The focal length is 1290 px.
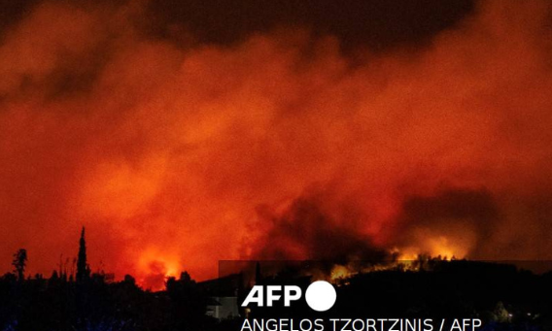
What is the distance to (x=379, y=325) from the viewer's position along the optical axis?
45.4 m

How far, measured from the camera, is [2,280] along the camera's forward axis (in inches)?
1253

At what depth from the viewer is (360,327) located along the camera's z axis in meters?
44.9

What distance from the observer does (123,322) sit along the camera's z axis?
32.9 meters

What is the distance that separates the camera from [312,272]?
174 ft

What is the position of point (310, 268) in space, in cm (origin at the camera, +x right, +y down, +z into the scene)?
(143, 430, 5384)

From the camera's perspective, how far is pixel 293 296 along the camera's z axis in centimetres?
4900

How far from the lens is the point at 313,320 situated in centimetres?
4512

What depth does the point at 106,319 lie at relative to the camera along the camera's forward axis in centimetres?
3271

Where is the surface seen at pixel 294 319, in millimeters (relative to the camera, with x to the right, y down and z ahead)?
(657, 5350, 44587)

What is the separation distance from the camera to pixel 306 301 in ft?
159
